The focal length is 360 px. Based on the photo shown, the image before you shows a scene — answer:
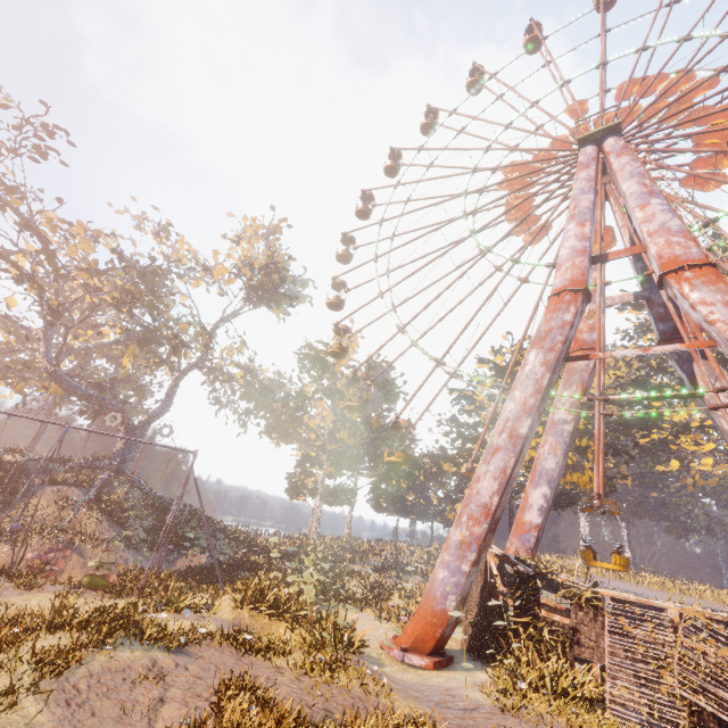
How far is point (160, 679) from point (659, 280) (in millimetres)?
21204

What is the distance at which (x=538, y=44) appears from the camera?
33125 mm

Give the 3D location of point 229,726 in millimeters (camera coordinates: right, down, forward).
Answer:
(-2354, 6326, 6355)

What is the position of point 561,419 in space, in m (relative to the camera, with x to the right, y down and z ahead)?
(11.10, 3.10, 20.47)

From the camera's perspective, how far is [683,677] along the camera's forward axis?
1027 cm

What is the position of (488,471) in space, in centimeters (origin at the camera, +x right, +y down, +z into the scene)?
(501, 432, 1464)

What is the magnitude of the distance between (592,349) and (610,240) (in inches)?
266

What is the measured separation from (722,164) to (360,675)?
29408mm

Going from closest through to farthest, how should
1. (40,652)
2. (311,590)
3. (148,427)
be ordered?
(40,652), (311,590), (148,427)

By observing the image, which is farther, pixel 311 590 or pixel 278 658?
pixel 311 590

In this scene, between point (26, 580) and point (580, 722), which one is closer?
point (580, 722)

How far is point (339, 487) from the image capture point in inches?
2083

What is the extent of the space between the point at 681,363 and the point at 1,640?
2668 cm

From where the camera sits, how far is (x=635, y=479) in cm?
5828

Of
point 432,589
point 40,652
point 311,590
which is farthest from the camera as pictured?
point 432,589

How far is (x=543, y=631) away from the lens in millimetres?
13062

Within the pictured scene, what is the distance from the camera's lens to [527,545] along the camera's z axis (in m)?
19.3

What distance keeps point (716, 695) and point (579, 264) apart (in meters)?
16.0

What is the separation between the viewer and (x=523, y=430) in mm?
14922

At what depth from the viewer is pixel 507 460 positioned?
47.9 ft

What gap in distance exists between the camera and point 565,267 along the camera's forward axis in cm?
1778

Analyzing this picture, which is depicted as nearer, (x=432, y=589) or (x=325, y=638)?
(x=325, y=638)

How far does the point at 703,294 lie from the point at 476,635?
15.9m
